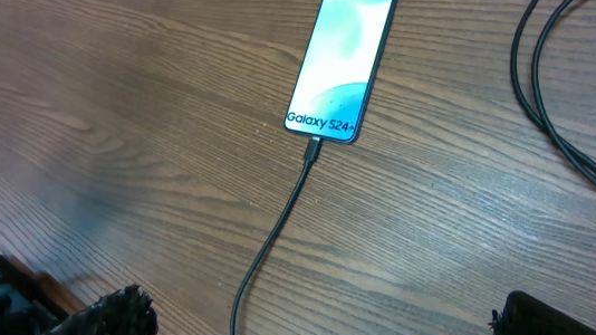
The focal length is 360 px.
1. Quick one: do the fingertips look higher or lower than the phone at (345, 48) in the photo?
lower
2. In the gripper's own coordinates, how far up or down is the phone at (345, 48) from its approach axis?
3.9 centimeters up
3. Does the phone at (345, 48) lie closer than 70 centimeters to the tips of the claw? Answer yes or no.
yes
